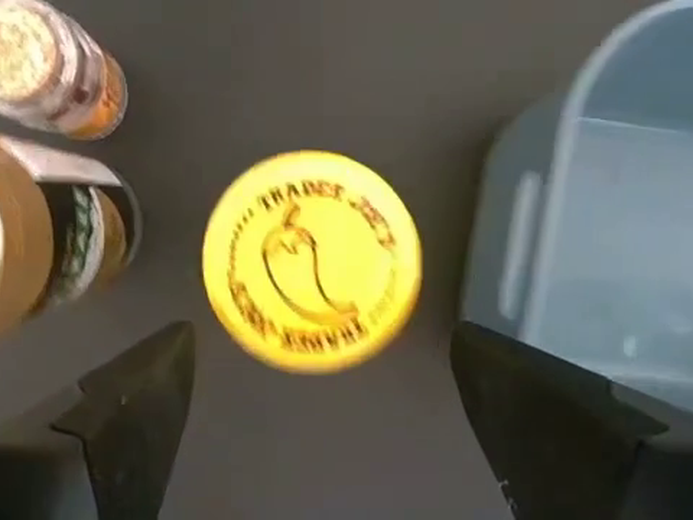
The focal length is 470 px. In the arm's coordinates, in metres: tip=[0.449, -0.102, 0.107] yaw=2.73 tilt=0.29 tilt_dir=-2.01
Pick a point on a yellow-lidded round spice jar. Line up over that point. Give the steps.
Yellow-lidded round spice jar: pixel (311, 260)
Where the gripper would land: (323, 341)
Offset right in the picture: about -0.003 m
Offset up in the picture: about 0.019 m
Picture right, in the arm's axes = (cos(yaw), sin(yaw)) = (cos(2.73), sin(2.73)) = (-0.916, 0.400)
Picture up, in the arm's axes = (-sin(yaw), cos(yaw)) = (-0.400, -0.916)
Move = offset right * picture right + offset up * picture up = -0.003 * (-0.916, 0.400) + 0.019 * (-0.400, -0.916) = (-0.005, -0.019) m
Goal = tip + move = (0.449, -0.102) + (-0.005, -0.019) = (0.444, -0.121) m
Length of the move = sqrt((-0.005)^2 + (-0.019)^2) = 0.01965 m
Lined up before the move (within 0.02 m)? 0.01965 < 0.02, so yes
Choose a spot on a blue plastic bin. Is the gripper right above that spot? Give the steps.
Blue plastic bin: pixel (602, 230)
Where the gripper would land: (323, 341)
Offset right in the picture: about 0.138 m
Offset up in the picture: about 0.026 m
Picture right, in the arm's axes = (cos(yaw), sin(yaw)) = (cos(2.73), sin(2.73)) = (-0.916, 0.400)
Picture up, in the arm's axes = (-sin(yaw), cos(yaw)) = (-0.400, -0.916)
Move = offset right * picture right + offset up * picture up = 0.138 * (-0.916, 0.400) + 0.026 * (-0.400, -0.916) = (-0.137, 0.031) m
Goal = tip + move = (0.449, -0.102) + (-0.137, 0.031) = (0.312, -0.071) m
Length of the move = sqrt((-0.137)^2 + 0.031^2) = 0.140 m
Lined up (within 0.02 m)? 0.140 >= 0.02, so no
